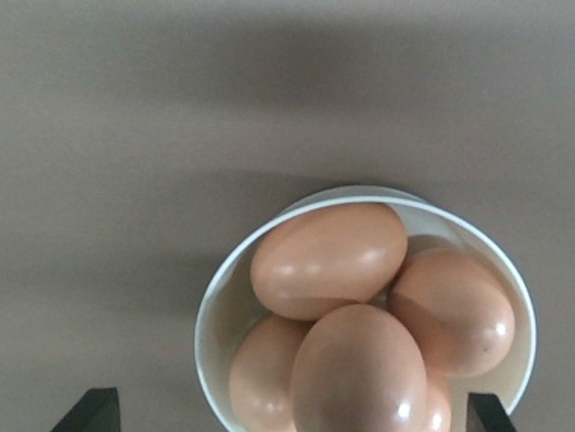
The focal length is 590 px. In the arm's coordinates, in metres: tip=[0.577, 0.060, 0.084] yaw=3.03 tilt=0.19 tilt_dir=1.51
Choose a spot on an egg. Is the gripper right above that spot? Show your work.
Egg: pixel (358, 390)
Going straight down, the gripper lands at: (301, 369)
Gap right in the image ≈ 0.017 m
Gap up in the image ≈ -0.002 m
Image right, in the arm's axes = (cos(yaw), sin(yaw)) = (cos(3.03), sin(3.03)) = (-0.994, 0.111)
Image up, in the arm's axes = (-sin(yaw), cos(yaw)) = (-0.111, -0.994)
Move = gap right × image right + gap up × image up = 0.017 × (-0.994, 0.111) + (-0.002) × (-0.111, -0.994) = (-0.017, 0.004) m
Target = tip + move = (0.577, 0.060) + (-0.017, 0.004) = (0.560, 0.064) m
Length of the move = √((-0.017)² + 0.004²) = 0.017 m
Lined up (within 0.02 m)? 0.017 < 0.02, so yes
